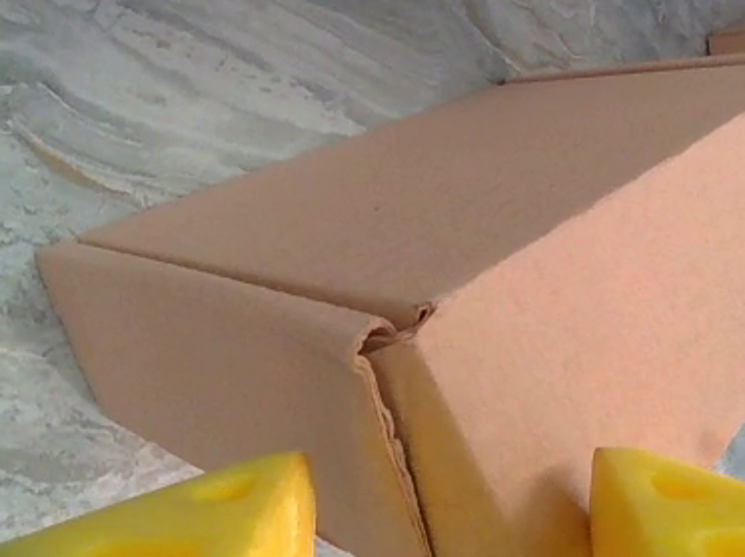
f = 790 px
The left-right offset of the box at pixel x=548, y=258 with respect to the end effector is 0.013 m to the right.
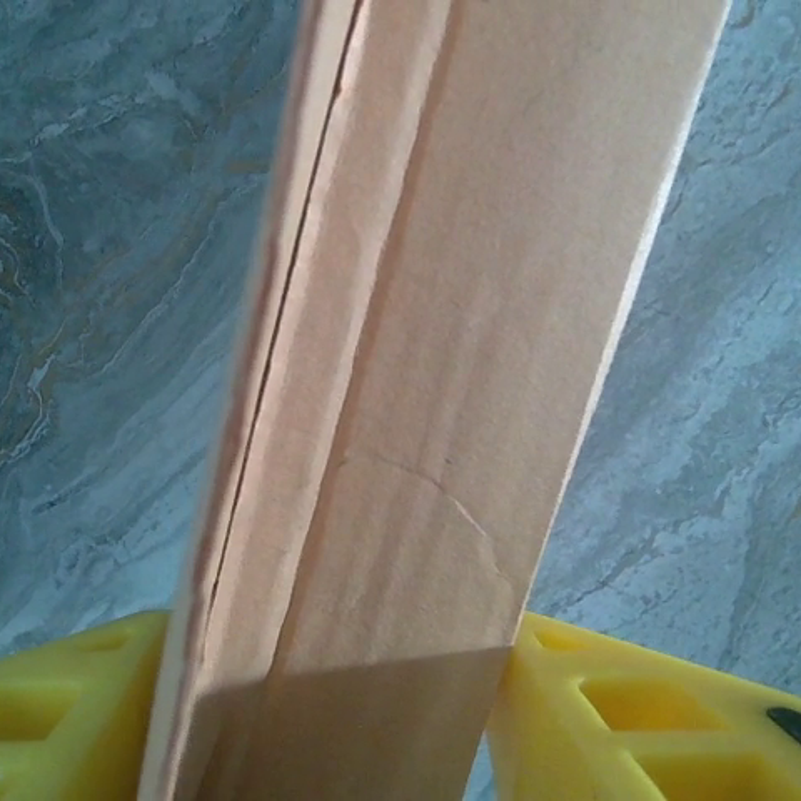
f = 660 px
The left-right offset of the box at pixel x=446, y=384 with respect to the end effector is 0.012 m to the right.
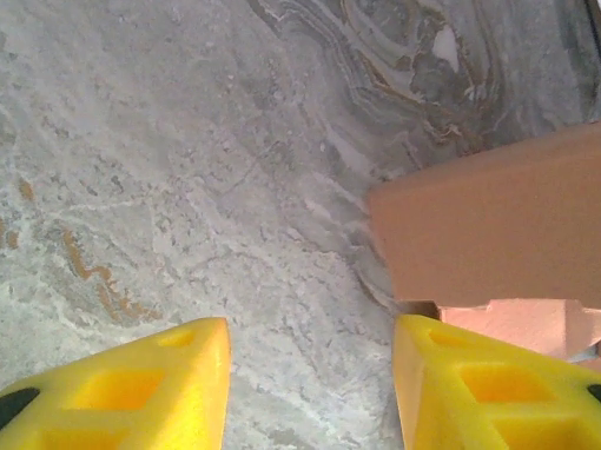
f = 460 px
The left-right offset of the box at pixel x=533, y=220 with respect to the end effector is 0.065 m to the right.
